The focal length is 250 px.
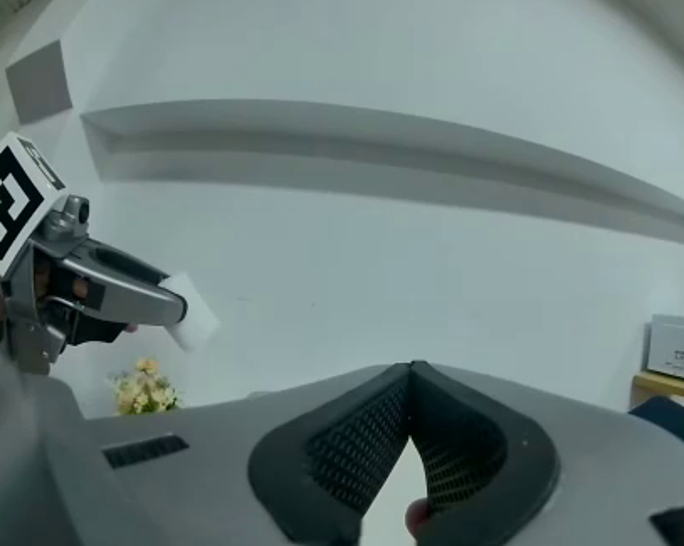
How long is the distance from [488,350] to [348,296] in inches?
16.12

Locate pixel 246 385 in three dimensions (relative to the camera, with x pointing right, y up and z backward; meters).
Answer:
(-0.251, -0.286, -0.646)

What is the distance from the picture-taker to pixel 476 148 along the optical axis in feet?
1.821

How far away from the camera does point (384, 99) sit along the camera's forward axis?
473mm

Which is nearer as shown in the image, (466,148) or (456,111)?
(456,111)

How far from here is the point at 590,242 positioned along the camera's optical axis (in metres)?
0.594

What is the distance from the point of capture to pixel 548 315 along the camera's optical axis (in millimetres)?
605

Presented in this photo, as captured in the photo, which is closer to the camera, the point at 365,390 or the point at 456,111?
the point at 365,390

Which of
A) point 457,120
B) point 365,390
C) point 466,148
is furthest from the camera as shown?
point 466,148

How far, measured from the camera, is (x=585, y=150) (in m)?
0.442

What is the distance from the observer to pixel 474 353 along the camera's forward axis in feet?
2.024

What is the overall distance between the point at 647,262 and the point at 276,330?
1405mm

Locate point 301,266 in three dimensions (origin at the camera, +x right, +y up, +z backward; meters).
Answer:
(-0.099, 0.016, -0.641)

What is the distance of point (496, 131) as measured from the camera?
458 millimetres

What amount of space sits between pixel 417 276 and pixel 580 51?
3.458 feet

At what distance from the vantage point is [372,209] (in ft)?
2.077

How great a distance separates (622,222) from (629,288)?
266 mm

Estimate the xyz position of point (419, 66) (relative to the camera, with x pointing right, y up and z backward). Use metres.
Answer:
(0.159, 0.496, -0.472)

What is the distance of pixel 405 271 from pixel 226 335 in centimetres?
48.1

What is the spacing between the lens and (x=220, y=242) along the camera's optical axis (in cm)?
65.2

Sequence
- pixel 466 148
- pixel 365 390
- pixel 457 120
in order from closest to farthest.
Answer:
pixel 365 390, pixel 457 120, pixel 466 148

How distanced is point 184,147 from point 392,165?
602 millimetres

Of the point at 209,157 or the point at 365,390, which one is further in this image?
the point at 209,157
